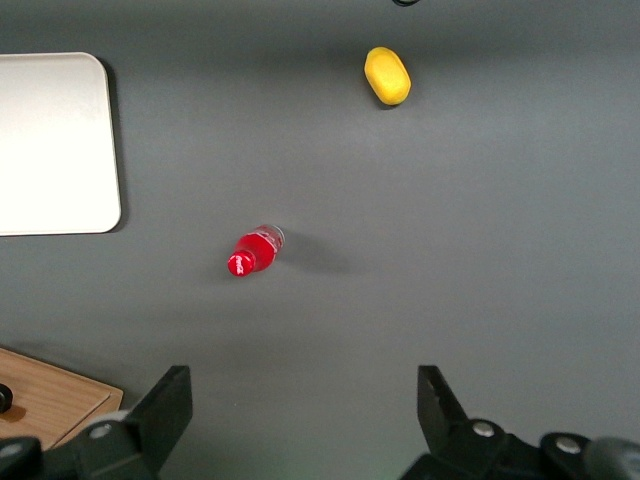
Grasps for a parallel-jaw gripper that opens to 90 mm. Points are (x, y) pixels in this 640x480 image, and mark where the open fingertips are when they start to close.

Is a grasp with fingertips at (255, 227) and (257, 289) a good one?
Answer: Yes

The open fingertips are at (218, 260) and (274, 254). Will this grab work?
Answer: Yes

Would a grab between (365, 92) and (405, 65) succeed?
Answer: Yes

